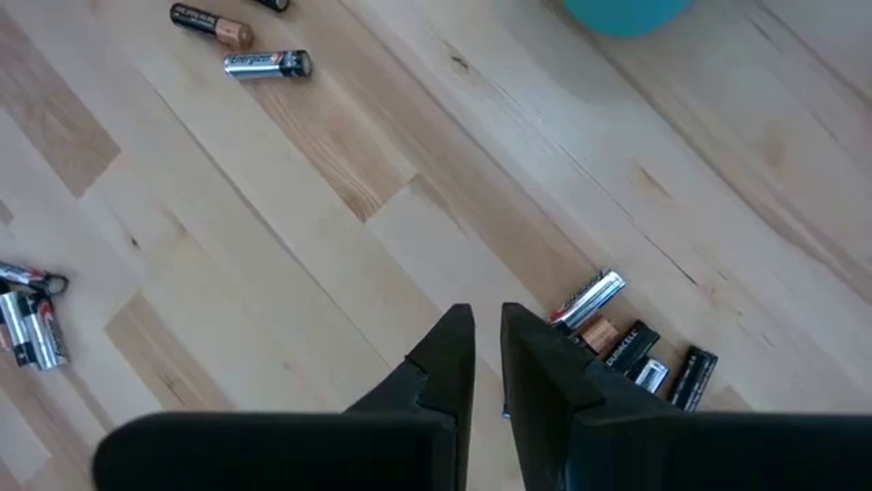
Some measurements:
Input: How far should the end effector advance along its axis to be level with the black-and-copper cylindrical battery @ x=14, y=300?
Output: About 16 cm along the axis.
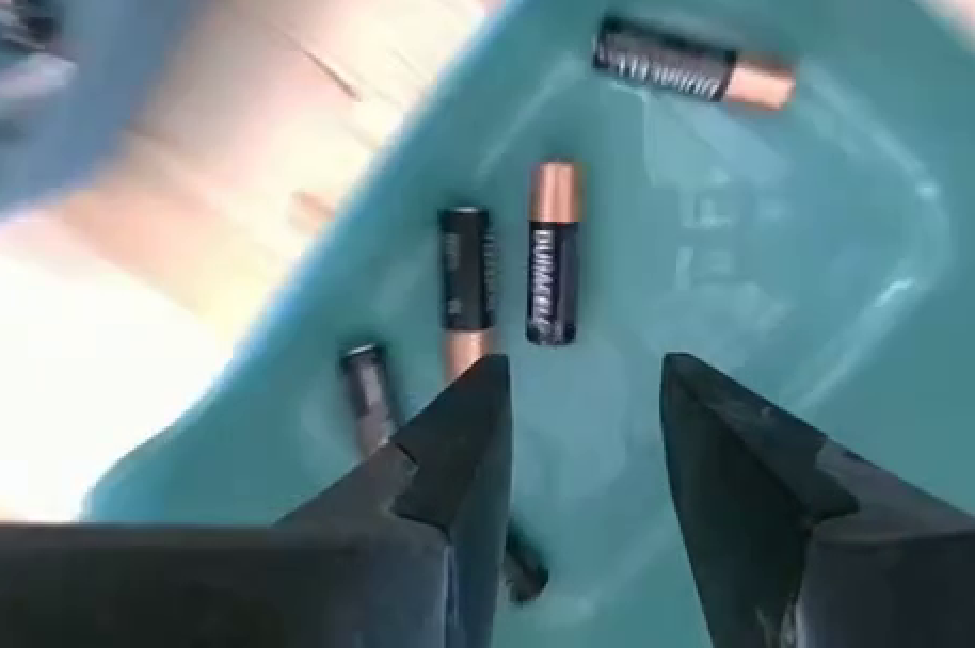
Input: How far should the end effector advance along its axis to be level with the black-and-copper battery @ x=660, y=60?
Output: About 8 cm along the axis.
